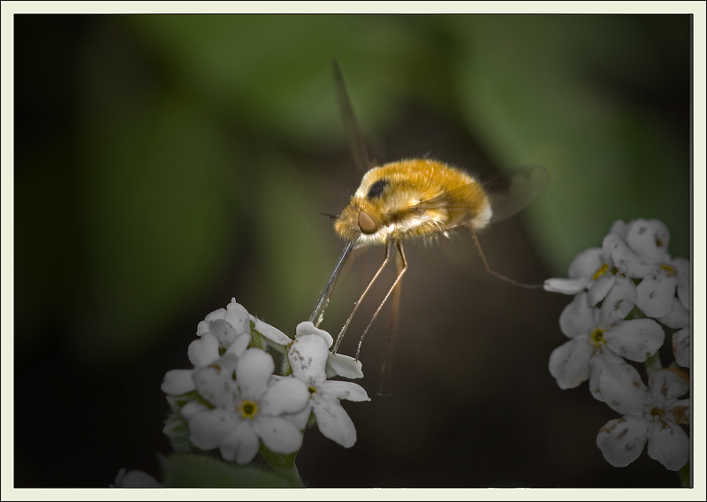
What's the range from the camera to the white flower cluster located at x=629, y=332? 53 mm or so.
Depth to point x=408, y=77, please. It's roughly 56 mm from the lens.
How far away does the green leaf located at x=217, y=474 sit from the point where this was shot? The camera is 49 mm from the green leaf located at x=217, y=474.
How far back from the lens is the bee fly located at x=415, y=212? I'd estimate 51 mm.
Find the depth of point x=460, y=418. Somewhere near 56 mm.
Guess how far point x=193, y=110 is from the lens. Depth: 56 mm.
